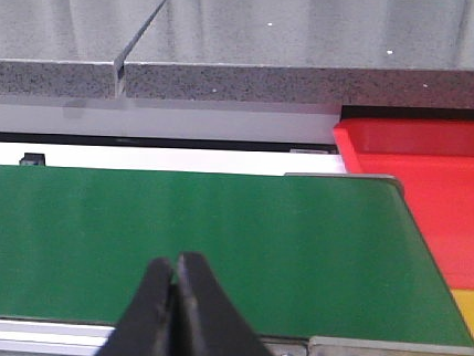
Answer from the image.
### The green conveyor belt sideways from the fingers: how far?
7.4cm right

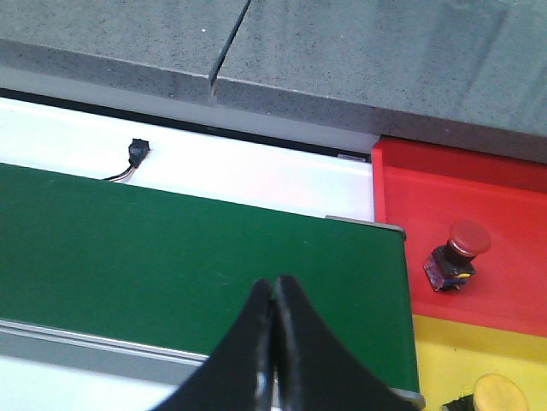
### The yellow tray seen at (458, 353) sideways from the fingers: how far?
17.1cm right

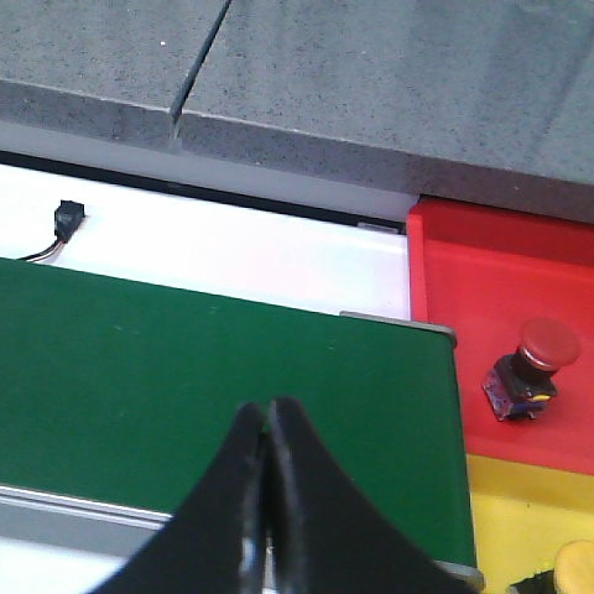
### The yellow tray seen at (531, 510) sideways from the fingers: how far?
16.9cm right

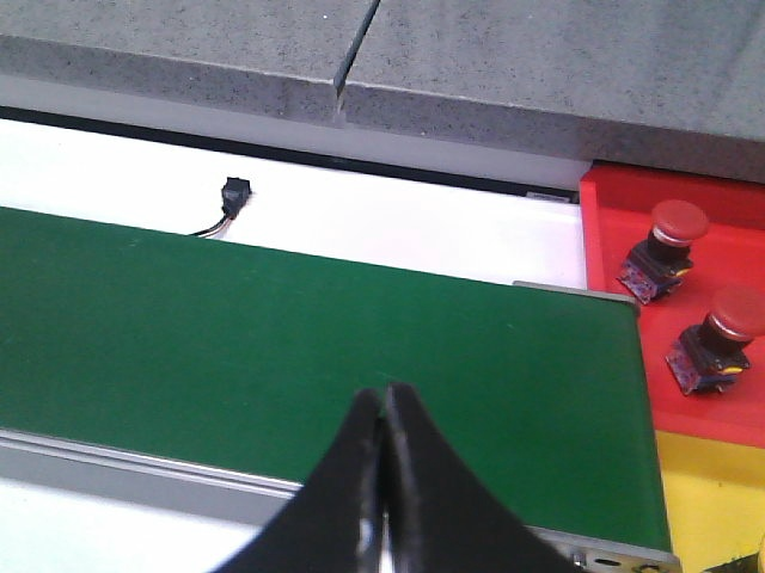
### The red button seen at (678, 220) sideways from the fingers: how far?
20.0cm right

